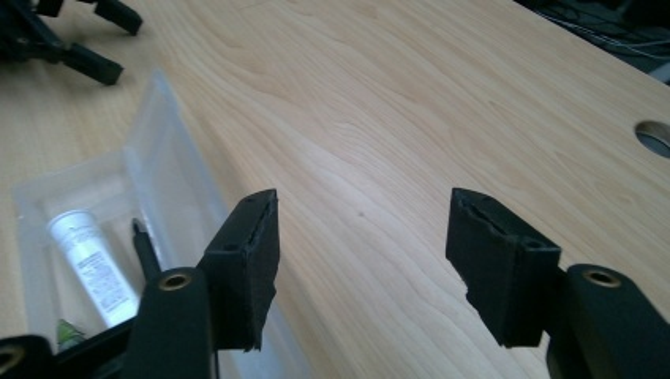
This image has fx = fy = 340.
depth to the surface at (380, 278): 23 centimeters.
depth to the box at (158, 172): 27 centimeters.
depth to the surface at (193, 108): 31 centimeters.
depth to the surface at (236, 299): 7 centimeters.
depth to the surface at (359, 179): 27 centimeters.
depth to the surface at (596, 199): 27 centimeters.
